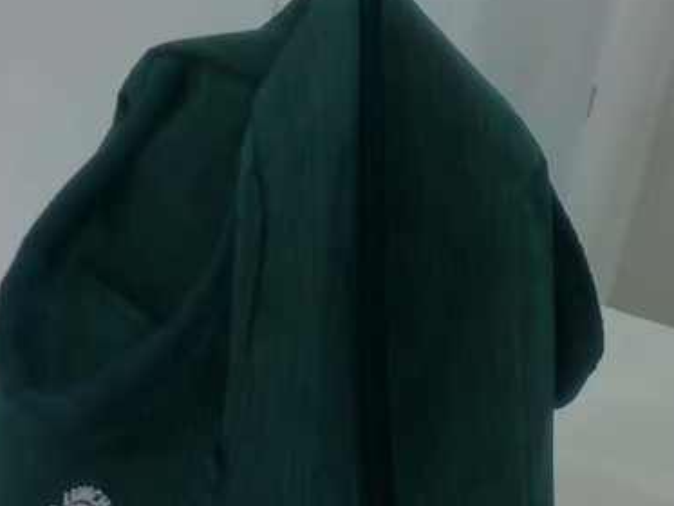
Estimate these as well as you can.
From this vantage point, how far off is pixel (187, 116) (cm)? Tell me briefly.
Answer:
I'd say 31.0 centimetres.
At what distance from the camera does pixel (105, 98) appear (cm)? Tell me briefly.
Answer:
It's roughly 63.0 centimetres from the lens.
Distance of pixel (210, 29) from the lens (cm)? Tell me briefly.
Answer:
Depth: 69.0 centimetres.
Compare the depth of pixel (665, 369) and pixel (649, 159). Which is farther? Tell me briefly.
Answer:
The farther one is pixel (649, 159).
Looking at this photo, what's the depth of pixel (140, 141) (cm)? Tell me briefly.
Answer:
Depth: 31.9 centimetres.
